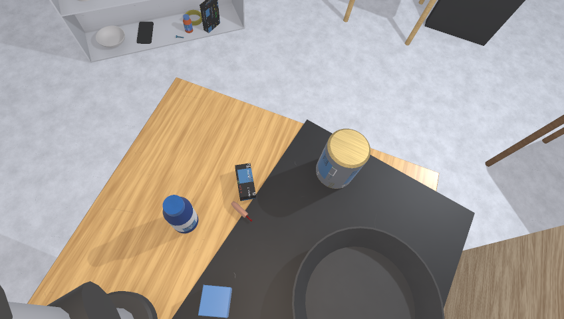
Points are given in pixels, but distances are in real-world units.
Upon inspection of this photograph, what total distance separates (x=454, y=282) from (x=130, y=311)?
92.7cm

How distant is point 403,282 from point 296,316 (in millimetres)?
203

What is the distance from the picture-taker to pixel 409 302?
538 mm

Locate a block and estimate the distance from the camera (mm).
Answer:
(215, 301), 477 mm

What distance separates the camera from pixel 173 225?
50.5 cm

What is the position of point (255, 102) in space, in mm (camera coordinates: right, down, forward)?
(-133, -284, 1575)

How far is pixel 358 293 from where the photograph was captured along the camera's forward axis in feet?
1.759

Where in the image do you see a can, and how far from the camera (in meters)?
[342, 158], 0.520 meters

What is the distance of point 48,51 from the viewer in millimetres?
1586

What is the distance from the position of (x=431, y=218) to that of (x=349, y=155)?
229mm

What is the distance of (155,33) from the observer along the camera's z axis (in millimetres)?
1688

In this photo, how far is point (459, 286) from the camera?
3.111ft

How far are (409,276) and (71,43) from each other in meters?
1.853

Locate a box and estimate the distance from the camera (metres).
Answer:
[245,182], 0.579 metres

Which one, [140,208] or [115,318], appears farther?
[140,208]

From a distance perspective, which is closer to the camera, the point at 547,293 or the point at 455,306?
the point at 547,293

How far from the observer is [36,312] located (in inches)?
10.45

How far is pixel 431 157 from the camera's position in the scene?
153.6cm

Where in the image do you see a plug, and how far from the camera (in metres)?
(240, 210), 0.570 metres

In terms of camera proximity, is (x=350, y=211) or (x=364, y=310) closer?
(x=364, y=310)

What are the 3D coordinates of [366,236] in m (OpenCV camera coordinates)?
(0.146, 0.135, 0.554)
